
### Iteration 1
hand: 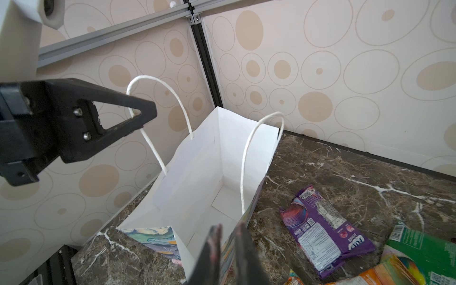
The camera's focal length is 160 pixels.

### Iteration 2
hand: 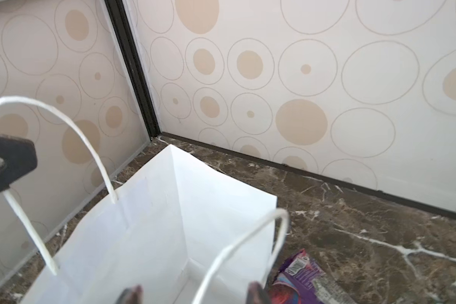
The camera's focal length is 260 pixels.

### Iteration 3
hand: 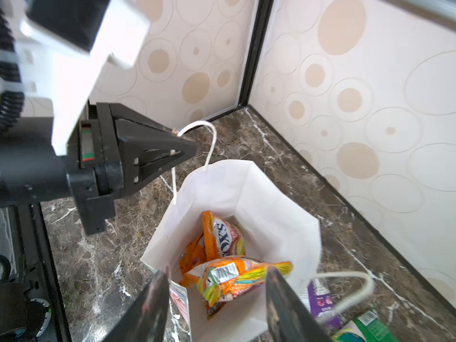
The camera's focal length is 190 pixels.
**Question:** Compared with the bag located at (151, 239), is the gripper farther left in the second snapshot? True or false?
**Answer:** false

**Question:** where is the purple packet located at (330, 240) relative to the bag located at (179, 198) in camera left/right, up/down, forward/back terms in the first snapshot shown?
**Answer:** right: 0.291 meters; down: 0.092 meters; forward: 0.035 meters

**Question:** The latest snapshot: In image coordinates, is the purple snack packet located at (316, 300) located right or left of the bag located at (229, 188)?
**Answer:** right

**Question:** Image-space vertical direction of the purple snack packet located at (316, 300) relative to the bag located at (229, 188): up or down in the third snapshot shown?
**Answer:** down

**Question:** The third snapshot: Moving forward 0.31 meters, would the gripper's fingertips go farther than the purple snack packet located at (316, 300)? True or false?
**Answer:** true

